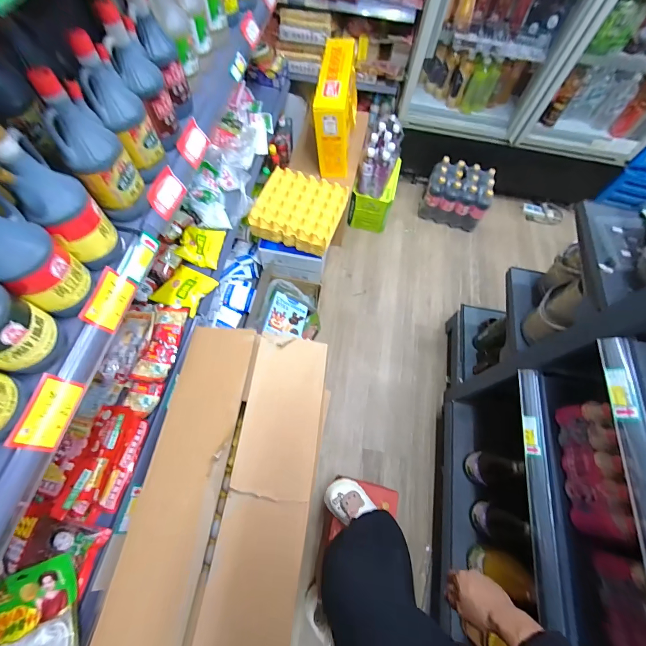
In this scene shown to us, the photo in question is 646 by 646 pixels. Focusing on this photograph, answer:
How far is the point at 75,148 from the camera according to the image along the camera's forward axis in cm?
44.2

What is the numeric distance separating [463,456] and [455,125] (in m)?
1.482

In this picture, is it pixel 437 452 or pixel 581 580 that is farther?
pixel 437 452

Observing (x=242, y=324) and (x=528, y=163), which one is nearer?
(x=242, y=324)

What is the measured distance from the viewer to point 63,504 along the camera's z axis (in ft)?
2.049

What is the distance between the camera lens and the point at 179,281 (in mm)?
873

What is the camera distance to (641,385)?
1.796ft

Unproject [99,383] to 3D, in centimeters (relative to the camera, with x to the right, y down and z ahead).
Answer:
(-53.8, 14.6, 75.6)

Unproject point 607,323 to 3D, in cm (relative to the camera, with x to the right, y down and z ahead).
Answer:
(57.9, 0.0, 63.8)

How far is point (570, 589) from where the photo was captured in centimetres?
60.9

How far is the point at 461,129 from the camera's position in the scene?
1518 mm

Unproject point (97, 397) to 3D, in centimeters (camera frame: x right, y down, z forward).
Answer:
(-52.1, 17.2, 72.6)

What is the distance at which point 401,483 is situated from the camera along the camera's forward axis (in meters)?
1.152

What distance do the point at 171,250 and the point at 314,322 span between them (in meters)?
0.498

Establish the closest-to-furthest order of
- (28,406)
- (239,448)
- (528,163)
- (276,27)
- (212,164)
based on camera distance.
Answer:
(28,406)
(239,448)
(212,164)
(276,27)
(528,163)

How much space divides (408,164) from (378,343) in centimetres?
105.3

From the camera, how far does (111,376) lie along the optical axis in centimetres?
74.9

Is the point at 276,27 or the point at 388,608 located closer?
the point at 388,608

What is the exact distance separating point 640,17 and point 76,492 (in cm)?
243.8

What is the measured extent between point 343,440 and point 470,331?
2.209 feet

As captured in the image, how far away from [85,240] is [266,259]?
0.724 metres

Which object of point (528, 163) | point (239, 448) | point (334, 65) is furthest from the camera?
point (528, 163)

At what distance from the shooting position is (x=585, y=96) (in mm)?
1467
